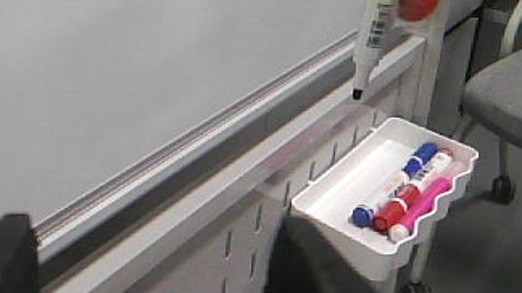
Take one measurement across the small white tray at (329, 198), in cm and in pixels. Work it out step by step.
Physical size ≈ 9.7 cm
Opposite edges: (353, 149), (431, 225)
Apparent size = sqrt((431 - 353)^2 + (225 - 149)^2) = 109 px
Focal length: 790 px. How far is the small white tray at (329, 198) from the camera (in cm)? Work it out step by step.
Distance from the camera = focal length * physical size / apparent size = 790 * 9.7 / 109 = 70.3 cm
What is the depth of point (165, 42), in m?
0.410
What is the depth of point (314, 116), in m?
0.595
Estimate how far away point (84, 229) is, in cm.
39.2
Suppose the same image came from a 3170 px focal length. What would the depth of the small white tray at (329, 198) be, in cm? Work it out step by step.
Distance from the camera = focal length * physical size / apparent size = 3170 * 9.7 / 109 = 282.1 cm
